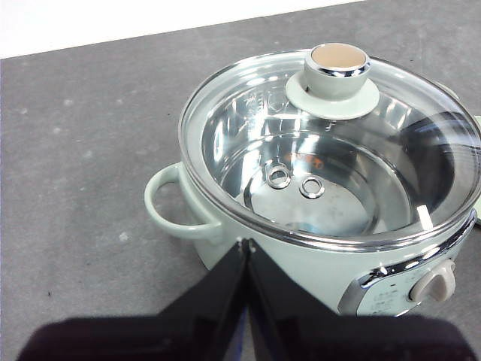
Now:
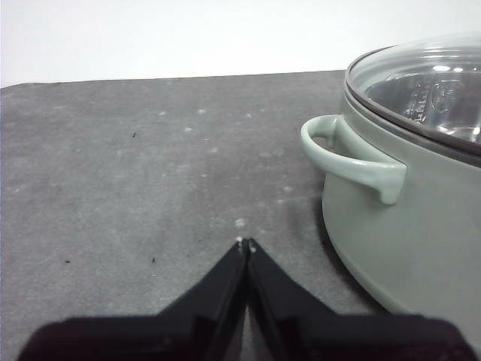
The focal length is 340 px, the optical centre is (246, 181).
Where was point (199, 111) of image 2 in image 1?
[66, 103]
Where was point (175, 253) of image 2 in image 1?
[68, 282]
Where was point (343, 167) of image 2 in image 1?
[177, 231]
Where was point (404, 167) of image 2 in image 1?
[220, 224]
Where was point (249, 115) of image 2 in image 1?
[119, 101]
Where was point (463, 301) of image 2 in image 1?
hidden
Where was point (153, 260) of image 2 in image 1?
[49, 294]
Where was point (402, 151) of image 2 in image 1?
[217, 214]
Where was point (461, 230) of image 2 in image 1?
hidden
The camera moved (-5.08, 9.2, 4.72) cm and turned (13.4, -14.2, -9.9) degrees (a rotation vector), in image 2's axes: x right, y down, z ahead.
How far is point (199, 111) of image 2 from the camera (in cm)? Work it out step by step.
Match in image 1: (66, 103)
Lens distortion: small
With the camera's turn undone = (66, 103) rotated by (-13.4, 14.2, 9.9) degrees = (174, 168)
Disparity in y = 168 − 111 = 57 px
Pixels from centre = 168 − 181 = -13 px
Depth = (focal length × move down − pixels from centre × move ahead) / disparity = (340 × 9.2 − (-13) × 4.72) / 57 = (3128 − (-61.36)) / 57 = 3189.36 / 57 = 56.0 cm
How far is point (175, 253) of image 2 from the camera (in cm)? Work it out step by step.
Match in image 1: (68, 282)
Lens distortion: small
With the camera's turn undone = (68, 282) rotated by (-13.4, 14.2, 9.9) degrees = (134, 335)
Disparity in y = 335 − 253 = 82 px
Pixels from centre = 335 − 181 = 154 px
Depth = (focal length × move down − pixels from centre × move ahead) / disparity = (340 × 9.2 − 154 × 4.72) / 82 = (3128 − 726.88) / 82 = 2401.12 / 82 = 29.3 cm
